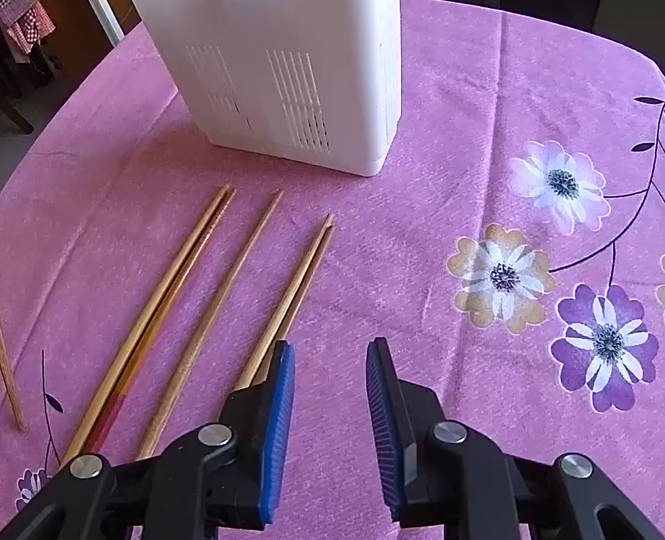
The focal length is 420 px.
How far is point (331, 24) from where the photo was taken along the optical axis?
158mm

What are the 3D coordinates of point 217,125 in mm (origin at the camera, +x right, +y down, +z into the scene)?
(-77, -97, 264)

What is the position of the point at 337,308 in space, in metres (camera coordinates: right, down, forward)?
(0.003, 0.021, 0.224)

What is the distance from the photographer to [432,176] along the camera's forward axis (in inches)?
10.03

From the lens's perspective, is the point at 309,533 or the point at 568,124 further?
the point at 568,124

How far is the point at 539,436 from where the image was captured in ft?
0.589

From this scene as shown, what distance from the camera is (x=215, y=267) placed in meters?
0.245

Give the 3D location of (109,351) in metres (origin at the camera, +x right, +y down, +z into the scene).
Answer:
(-0.136, 0.051, 0.229)

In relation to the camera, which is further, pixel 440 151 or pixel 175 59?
pixel 440 151

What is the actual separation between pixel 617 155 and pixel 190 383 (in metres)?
0.319

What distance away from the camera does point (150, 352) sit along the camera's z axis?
0.225 metres

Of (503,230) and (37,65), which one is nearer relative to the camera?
(503,230)

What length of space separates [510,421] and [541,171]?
159 mm

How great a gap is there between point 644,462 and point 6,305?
1.430 ft

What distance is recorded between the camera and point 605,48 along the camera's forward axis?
0.988 feet

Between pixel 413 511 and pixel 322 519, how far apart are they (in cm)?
13.2

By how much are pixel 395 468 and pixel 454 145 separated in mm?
234

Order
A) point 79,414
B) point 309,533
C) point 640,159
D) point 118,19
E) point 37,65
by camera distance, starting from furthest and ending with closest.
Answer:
point 37,65
point 118,19
point 640,159
point 79,414
point 309,533

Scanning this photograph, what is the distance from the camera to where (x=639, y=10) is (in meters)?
0.532

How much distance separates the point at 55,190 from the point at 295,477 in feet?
0.980

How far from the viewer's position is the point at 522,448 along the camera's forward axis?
17.8cm

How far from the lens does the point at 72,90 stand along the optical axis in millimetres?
1623

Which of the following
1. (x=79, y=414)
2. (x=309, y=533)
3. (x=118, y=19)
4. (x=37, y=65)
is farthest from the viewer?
(x=37, y=65)
